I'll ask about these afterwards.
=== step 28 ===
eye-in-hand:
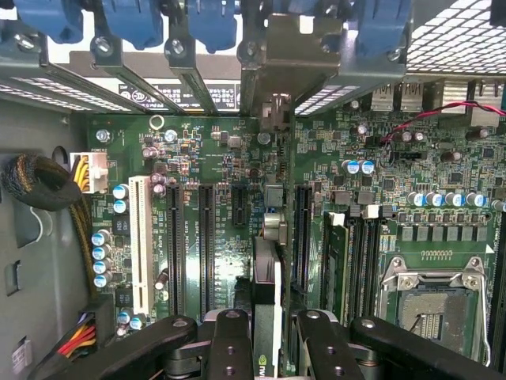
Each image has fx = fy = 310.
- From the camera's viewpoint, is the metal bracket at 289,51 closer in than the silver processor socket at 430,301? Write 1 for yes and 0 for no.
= 1
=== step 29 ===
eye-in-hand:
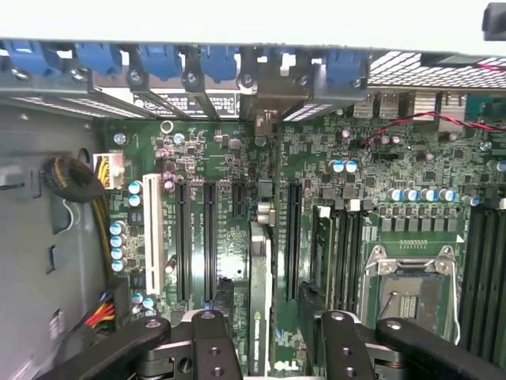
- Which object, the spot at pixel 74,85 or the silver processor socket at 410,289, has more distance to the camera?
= silver processor socket at 410,289
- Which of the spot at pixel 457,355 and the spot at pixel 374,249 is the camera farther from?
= spot at pixel 374,249
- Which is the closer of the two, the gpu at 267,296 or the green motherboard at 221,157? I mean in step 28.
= gpu
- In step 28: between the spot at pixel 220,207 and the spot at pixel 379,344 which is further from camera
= spot at pixel 220,207
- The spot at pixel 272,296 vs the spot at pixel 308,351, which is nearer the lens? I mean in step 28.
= spot at pixel 308,351
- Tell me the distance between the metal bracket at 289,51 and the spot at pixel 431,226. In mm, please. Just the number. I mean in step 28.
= 173
